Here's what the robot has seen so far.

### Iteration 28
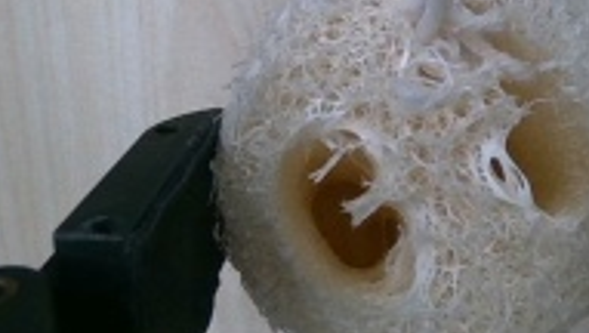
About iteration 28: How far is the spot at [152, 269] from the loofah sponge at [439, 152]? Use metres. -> ~0.034 m
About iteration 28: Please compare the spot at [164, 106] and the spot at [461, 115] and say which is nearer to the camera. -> The spot at [461, 115] is in front.

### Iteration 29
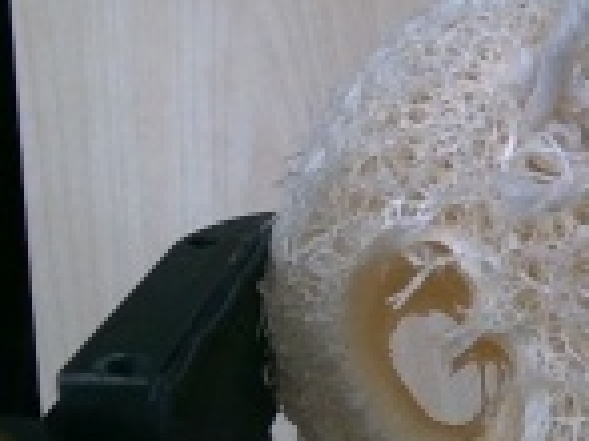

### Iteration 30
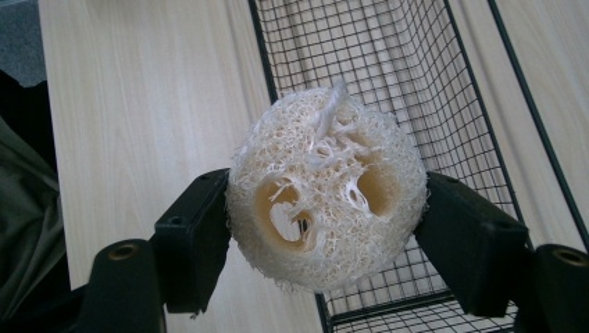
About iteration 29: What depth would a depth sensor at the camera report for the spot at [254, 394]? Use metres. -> It's roughly 0.088 m from the lens.
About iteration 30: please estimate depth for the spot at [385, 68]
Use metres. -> 0.301 m.
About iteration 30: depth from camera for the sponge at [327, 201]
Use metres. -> The depth is 0.077 m.
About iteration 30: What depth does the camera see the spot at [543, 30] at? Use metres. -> Close to 0.292 m.
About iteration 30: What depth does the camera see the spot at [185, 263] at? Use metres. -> Approximately 0.068 m.
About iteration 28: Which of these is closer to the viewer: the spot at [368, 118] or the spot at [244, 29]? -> Should be the spot at [368, 118].
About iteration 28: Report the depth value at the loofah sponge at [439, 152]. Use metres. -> About 0.076 m.
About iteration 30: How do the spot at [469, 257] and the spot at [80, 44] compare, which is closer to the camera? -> It looks like the spot at [469, 257] is nearer.
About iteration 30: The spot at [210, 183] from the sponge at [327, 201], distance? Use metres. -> About 0.034 m, straight-line.
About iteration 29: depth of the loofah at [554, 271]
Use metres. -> Roughly 0.074 m from the viewpoint.
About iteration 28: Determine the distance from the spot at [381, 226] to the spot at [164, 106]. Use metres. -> I'd say 0.110 m.
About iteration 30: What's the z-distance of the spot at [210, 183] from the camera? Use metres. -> Estimated at 0.086 m.
